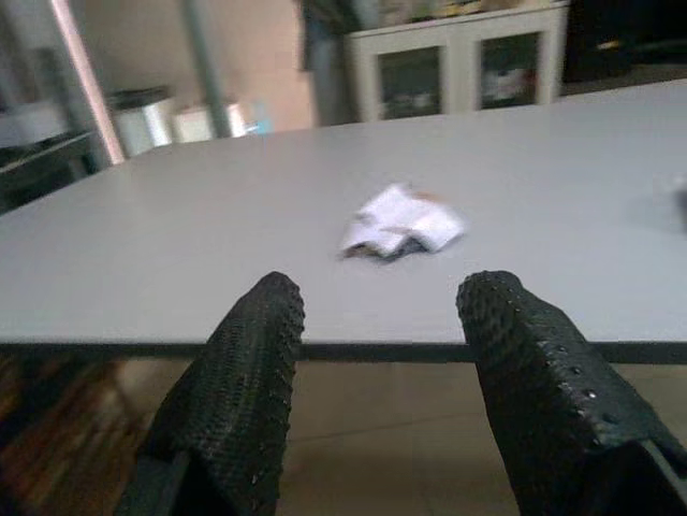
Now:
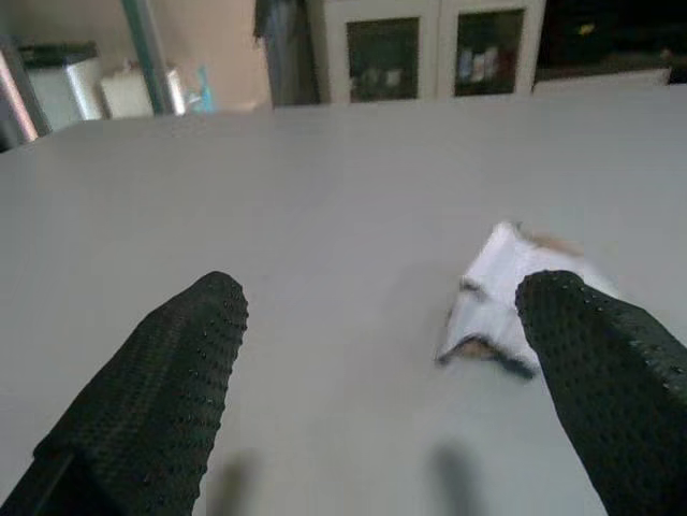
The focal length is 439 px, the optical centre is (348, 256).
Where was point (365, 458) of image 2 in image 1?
hidden
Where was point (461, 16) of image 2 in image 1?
[482, 43]
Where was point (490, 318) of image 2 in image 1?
[371, 234]
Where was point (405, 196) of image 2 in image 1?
[367, 182]
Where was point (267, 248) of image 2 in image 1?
[264, 213]
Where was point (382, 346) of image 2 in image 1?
[312, 253]
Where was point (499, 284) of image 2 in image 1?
[380, 216]
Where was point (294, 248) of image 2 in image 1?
[281, 212]
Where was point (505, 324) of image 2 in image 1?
[377, 236]
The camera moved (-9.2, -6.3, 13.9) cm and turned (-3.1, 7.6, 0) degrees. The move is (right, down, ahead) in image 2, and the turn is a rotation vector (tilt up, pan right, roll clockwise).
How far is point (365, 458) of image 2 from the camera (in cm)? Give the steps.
In image 1: hidden, so can't triangulate
Estimated depth ≈ 15.6 cm
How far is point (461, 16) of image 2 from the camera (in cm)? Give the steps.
In image 1: (482, 43)
Lens distortion: small
Corrected for the turn = (482, 43) rotated by (3.1, -7.6, 0) degrees = (423, 20)
Disparity in x = 423 − 461 = -38 px
Pixels from centre = 423 − 348 = 75 px
Depth = (focal length × move right − pixels from centre × move ahead) / disparity = (439 × (-9.2) − 75 × 13.9) / (-38) = (-4038.8 − 1042.5) / (-38) = -5081.3 / (-38) = 133.7 cm
